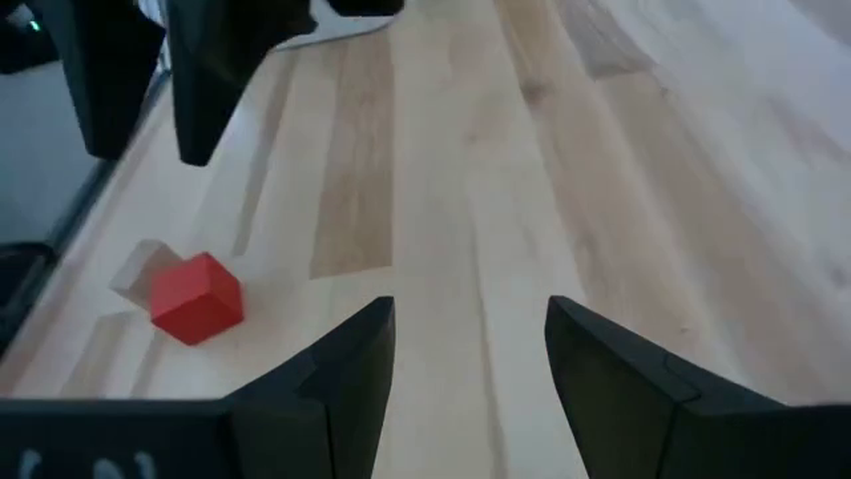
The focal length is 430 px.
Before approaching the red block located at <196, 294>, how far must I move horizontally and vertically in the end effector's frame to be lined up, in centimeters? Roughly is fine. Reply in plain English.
Aligning the claw with the red block located at <196, 294> in the gripper's own frame takes 12 cm to the left and 4 cm down.
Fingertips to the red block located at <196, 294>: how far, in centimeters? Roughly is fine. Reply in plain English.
The straight-line distance between the gripper tips and the red block located at <196, 294> is 15 cm.
